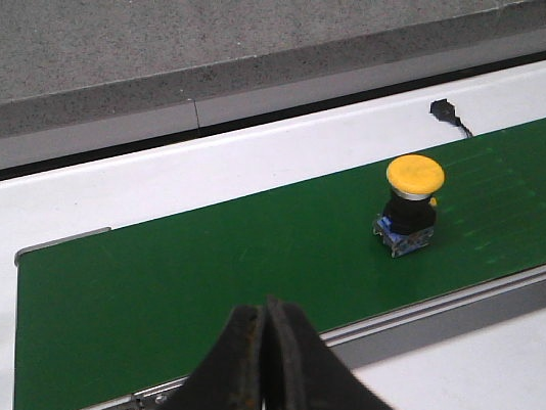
[request] Find the true width of the yellow button. Reply in plain English.
[reply] 3.6 centimeters
